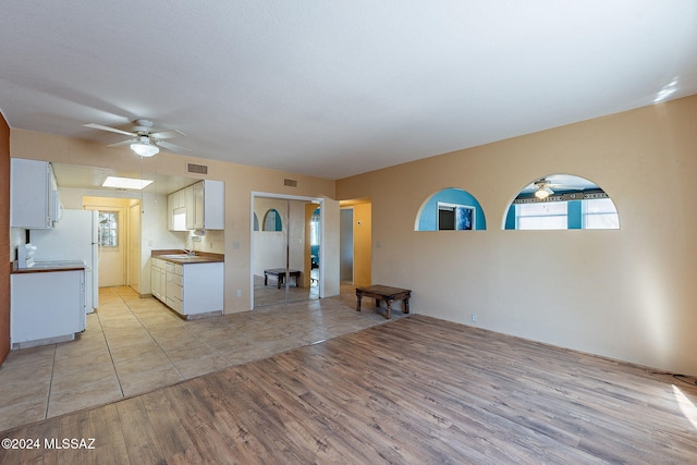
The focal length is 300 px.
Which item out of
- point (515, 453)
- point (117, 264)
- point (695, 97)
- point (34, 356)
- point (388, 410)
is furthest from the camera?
point (117, 264)

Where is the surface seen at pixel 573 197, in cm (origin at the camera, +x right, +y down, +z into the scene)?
(556, -86, 732)

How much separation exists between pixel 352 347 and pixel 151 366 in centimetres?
221

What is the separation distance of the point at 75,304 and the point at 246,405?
123 inches

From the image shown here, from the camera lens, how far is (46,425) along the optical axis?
2162 millimetres

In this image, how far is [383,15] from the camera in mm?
1821

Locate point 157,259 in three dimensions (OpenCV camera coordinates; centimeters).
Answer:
(-392, 56, 606)

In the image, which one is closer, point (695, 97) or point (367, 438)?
point (367, 438)

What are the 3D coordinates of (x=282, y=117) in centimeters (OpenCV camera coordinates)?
(-75, -131, 336)

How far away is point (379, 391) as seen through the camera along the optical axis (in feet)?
8.73

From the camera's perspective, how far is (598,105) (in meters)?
3.07

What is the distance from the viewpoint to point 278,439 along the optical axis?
6.64 feet

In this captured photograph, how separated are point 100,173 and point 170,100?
2.80 meters

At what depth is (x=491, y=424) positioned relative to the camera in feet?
7.25

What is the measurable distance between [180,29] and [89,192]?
21.5ft

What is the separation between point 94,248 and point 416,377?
580 centimetres

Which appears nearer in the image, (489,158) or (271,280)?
(489,158)

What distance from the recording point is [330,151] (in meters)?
4.70

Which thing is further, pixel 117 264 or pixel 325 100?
pixel 117 264

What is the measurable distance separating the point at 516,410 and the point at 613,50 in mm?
2843

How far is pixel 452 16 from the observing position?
72.1 inches

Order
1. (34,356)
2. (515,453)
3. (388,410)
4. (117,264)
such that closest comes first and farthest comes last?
(515,453) → (388,410) → (34,356) → (117,264)

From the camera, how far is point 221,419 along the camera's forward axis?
2.23 metres
